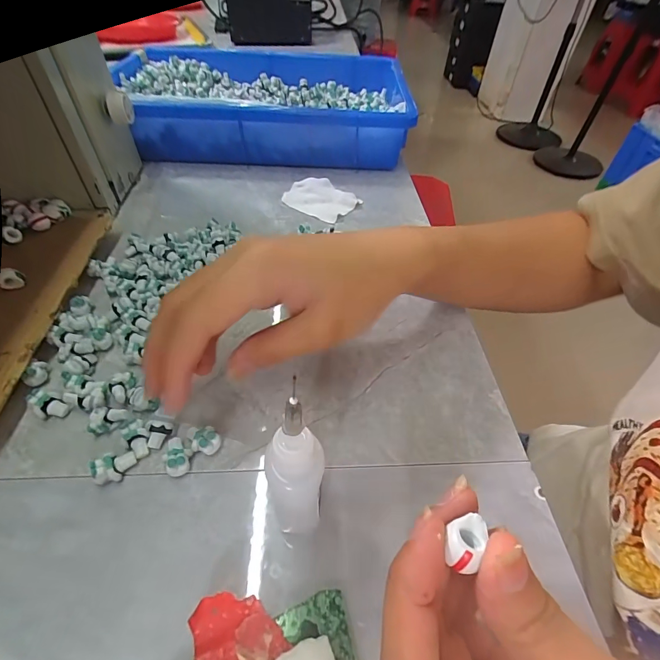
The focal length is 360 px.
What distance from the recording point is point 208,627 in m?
0.14

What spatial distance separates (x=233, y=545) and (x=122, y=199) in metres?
0.33

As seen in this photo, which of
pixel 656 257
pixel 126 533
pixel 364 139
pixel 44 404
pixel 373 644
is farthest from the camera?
pixel 364 139

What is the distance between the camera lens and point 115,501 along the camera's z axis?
0.561ft

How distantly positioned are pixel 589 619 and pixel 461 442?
8.2cm

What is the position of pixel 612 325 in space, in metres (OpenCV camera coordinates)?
(0.386, -0.006, 0.493)

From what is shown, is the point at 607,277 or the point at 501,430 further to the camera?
the point at 607,277

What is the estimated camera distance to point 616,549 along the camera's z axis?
0.20m

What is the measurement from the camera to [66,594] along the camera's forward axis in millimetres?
147

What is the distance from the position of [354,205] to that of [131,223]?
0.680 feet

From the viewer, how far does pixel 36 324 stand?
0.22 metres

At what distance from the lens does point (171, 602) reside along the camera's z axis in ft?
0.48

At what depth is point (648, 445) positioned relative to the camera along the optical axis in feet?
0.65

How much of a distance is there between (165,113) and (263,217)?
15.4cm

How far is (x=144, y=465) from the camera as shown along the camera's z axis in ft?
0.60

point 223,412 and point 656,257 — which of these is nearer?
point 223,412

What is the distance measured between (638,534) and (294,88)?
60.2 centimetres

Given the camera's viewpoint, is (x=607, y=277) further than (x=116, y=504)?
Yes

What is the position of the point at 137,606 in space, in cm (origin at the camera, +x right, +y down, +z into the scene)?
(-7.7, 11.1, 14.5)

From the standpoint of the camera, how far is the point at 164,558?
0.514 feet

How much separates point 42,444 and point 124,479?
5.2 centimetres

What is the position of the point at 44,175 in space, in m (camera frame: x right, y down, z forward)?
(-0.239, -0.129, 0.303)

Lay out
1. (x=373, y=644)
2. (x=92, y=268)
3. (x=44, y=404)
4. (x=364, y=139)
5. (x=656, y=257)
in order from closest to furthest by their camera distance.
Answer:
1. (x=373, y=644)
2. (x=44, y=404)
3. (x=656, y=257)
4. (x=92, y=268)
5. (x=364, y=139)
